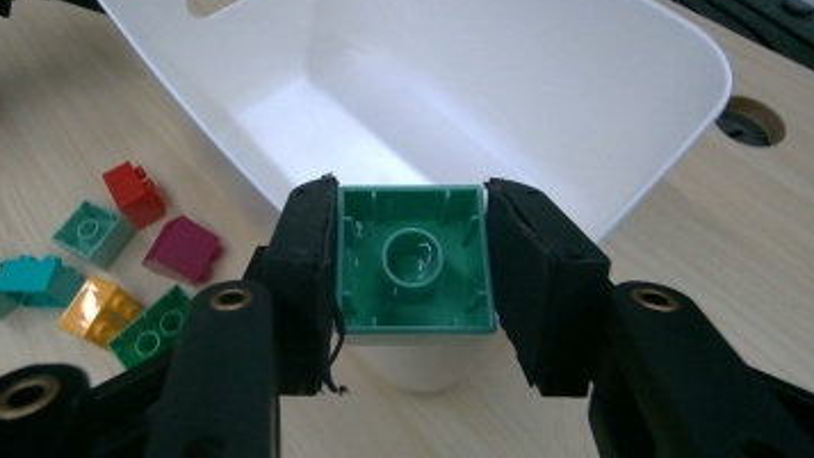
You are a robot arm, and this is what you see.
**Question:** What's the actual width across the pink block seen at column 185, row 247? Reply in plain English.
**Answer:** The physical width of the pink block seen at column 185, row 247 comes out to 3.6 centimetres.

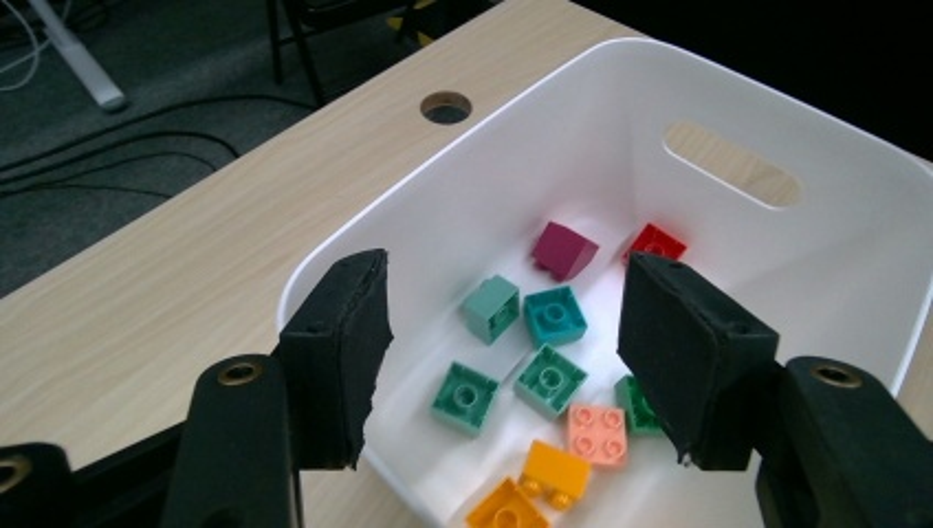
**Question:** What's the actual width across the teal brick seen at column 553, row 379? Reply in plain English.
**Answer:** The physical width of the teal brick seen at column 553, row 379 comes out to 3.0 centimetres.

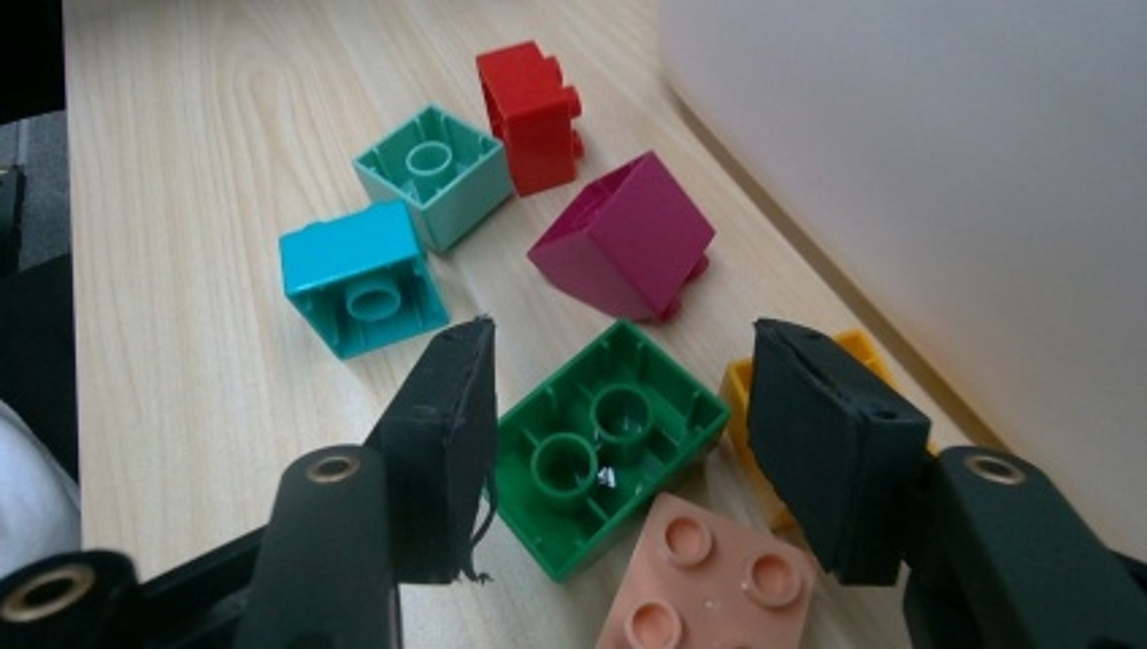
**Question:** What's the actual width across the magenta brick seen at column 618, row 250? Reply in plain English.
**Answer:** The physical width of the magenta brick seen at column 618, row 250 comes out to 3.8 centimetres.

